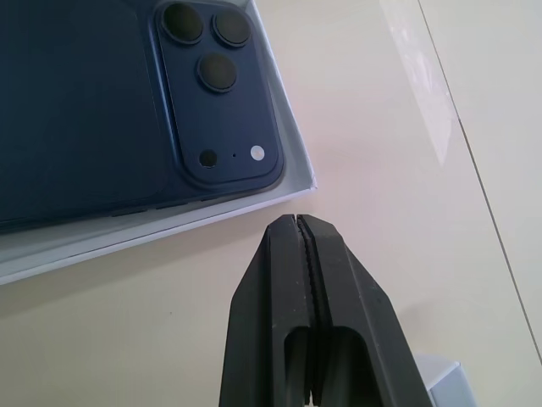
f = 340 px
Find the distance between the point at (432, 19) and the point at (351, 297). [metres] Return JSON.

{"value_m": 0.269}

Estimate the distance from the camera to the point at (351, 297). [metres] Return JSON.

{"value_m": 0.064}

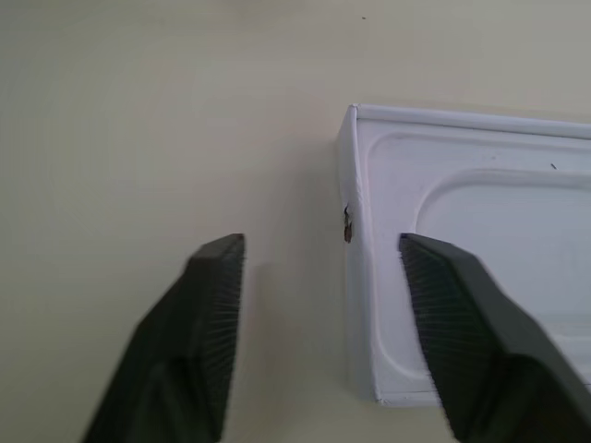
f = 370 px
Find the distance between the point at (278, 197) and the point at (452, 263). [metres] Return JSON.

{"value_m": 0.069}

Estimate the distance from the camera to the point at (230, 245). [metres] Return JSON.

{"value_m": 0.087}

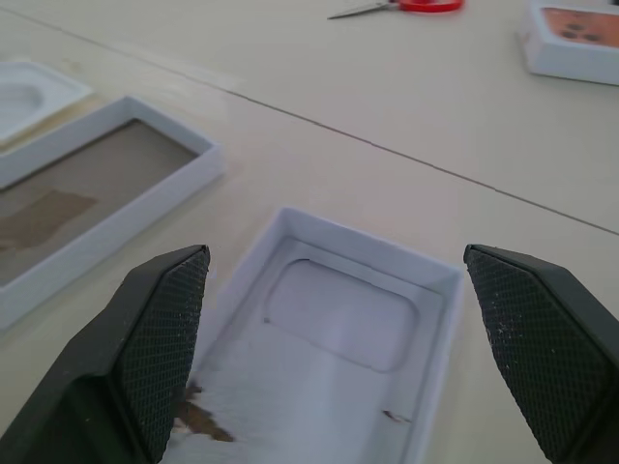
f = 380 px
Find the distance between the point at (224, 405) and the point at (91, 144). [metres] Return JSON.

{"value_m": 0.205}

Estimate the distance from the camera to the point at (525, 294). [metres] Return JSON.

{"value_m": 0.076}

